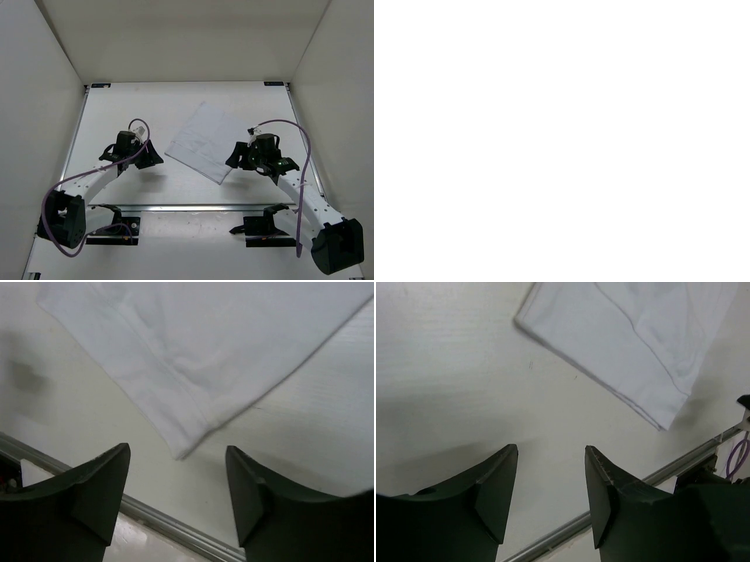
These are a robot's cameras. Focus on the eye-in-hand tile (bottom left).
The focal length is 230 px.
what is distance of the surface at column 271, row 454 to the camera
a: 0.103 metres
b: 0.210 metres
b
Checking: how far is the rail near column 169, row 527 from my camera right now?
a: 0.291 metres
b: 0.543 metres
c: 1.897 metres
d: 1.015 metres
a
Which is farther away in this picture, the surface at column 223, row 490 or the surface at column 243, row 534?
a: the surface at column 243, row 534
b: the surface at column 223, row 490
b
Give the depth of the clothing near column 193, row 363 relative to the camera.
a: 0.227 metres
b: 0.063 metres
c: 0.119 metres
d: 0.033 metres
a
What's the z-distance of the surface at column 167, row 412 from the camera?
a: 0.402 metres
b: 0.104 metres
c: 0.256 metres
d: 0.163 metres
c
Depth of the surface at column 213, row 300 from the viewer?
a: 0.205 metres
b: 0.098 metres
c: 0.431 metres
d: 0.046 metres
a
How far away from the viewer does the surface at column 72, row 394 sit?
a: 1.540 metres
b: 0.332 metres
c: 0.715 metres
d: 0.154 metres
b
How far is the surface at column 217, row 373 from me, looking through this camera?
a: 0.306 metres
b: 0.218 metres
b
